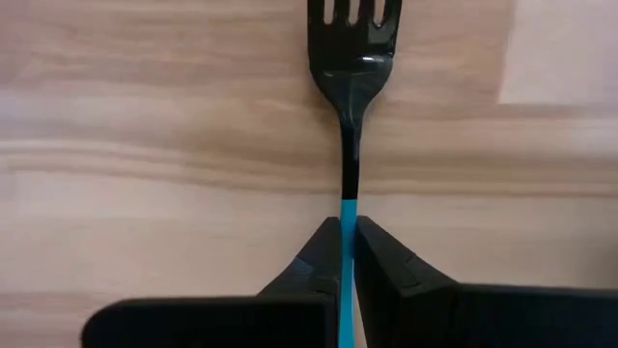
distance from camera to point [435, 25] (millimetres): 98
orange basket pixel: not found
